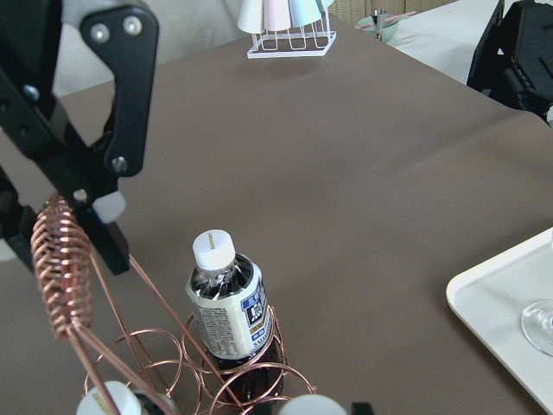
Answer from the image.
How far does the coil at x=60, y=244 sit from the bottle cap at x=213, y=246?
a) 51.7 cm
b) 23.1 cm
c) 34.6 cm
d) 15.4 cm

d

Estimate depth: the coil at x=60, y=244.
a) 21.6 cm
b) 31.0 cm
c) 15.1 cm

c

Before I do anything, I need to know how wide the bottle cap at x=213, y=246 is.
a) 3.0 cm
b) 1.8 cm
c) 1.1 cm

a

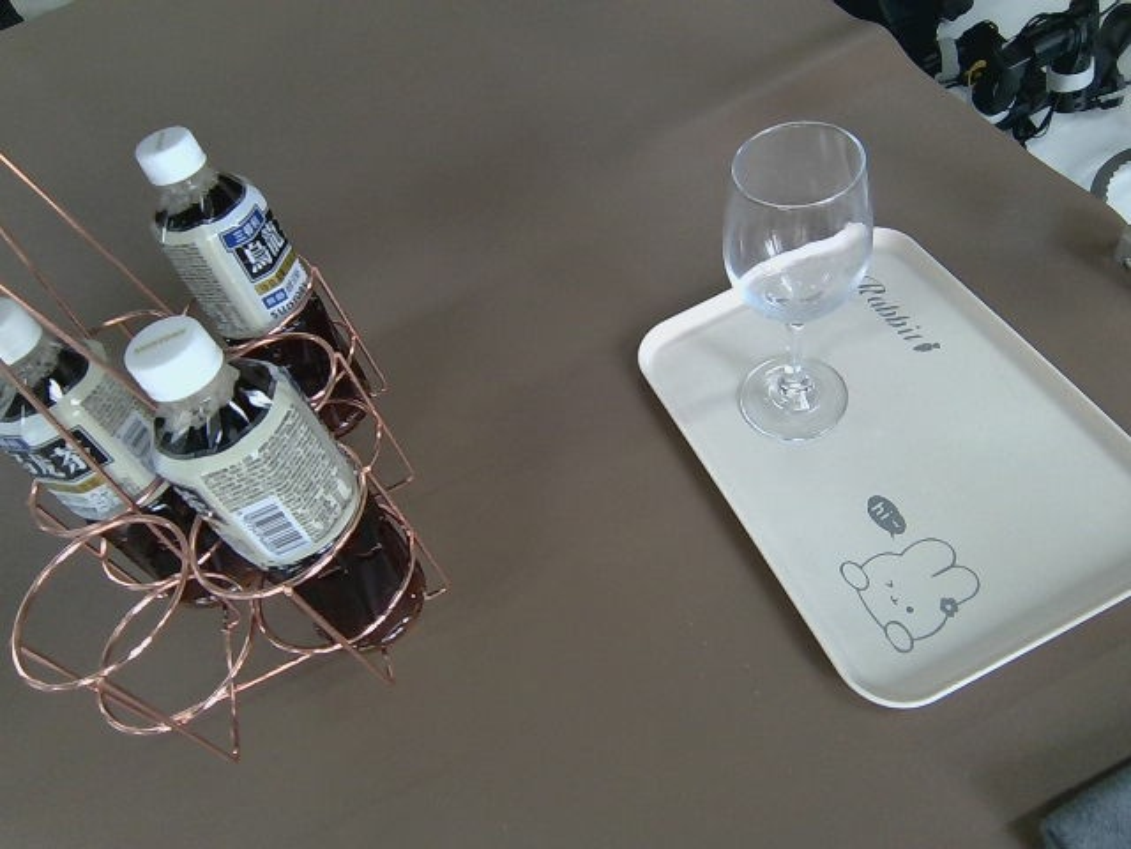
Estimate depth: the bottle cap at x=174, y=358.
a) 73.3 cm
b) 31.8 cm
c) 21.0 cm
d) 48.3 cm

b

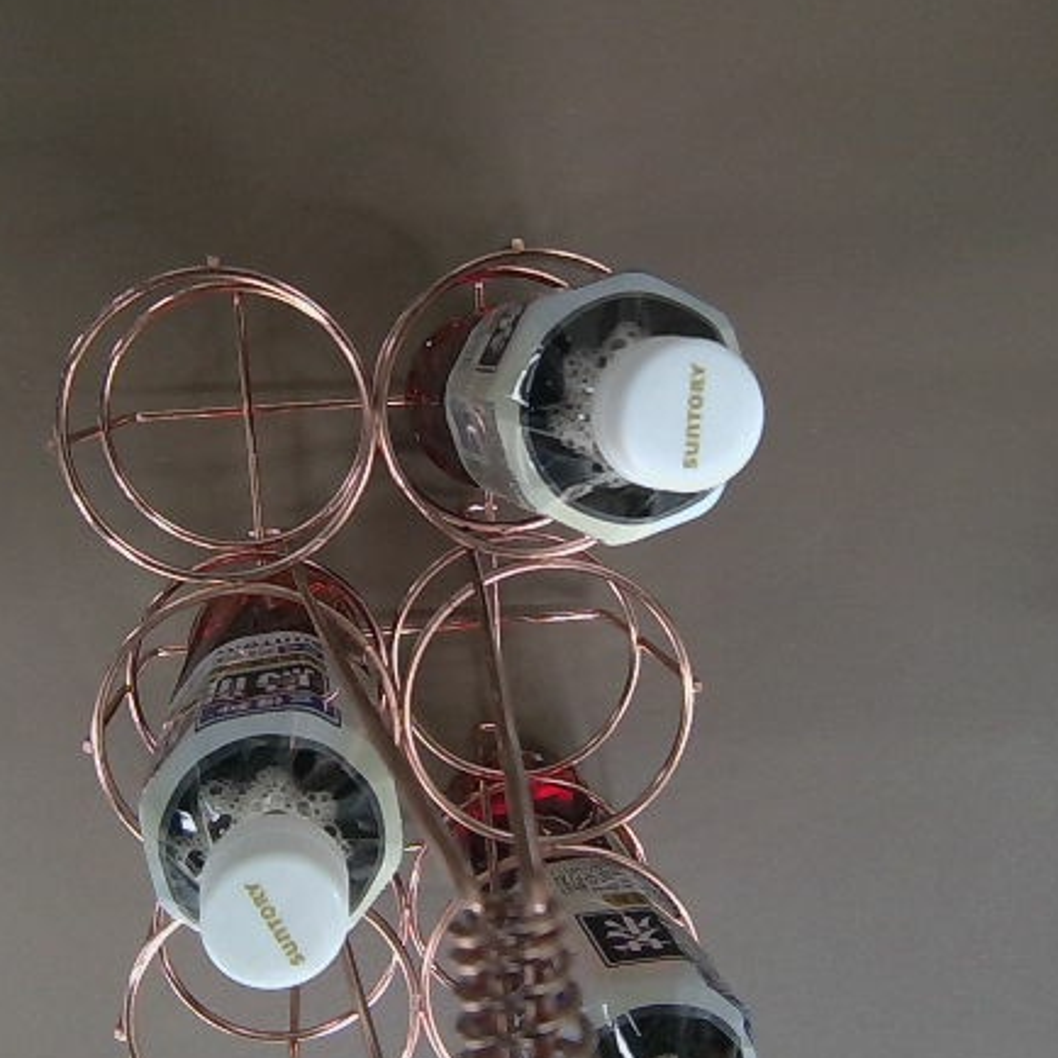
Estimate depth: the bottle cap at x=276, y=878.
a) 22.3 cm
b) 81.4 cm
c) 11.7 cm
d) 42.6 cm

a

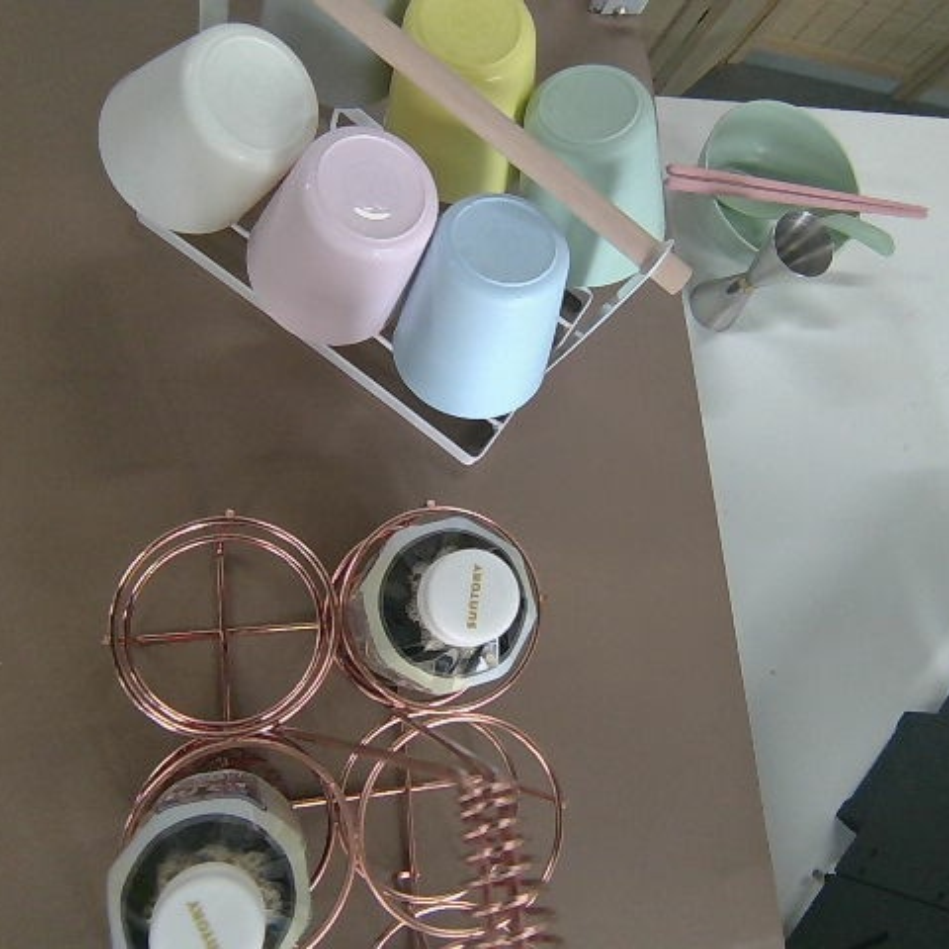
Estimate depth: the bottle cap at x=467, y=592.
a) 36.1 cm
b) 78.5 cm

a

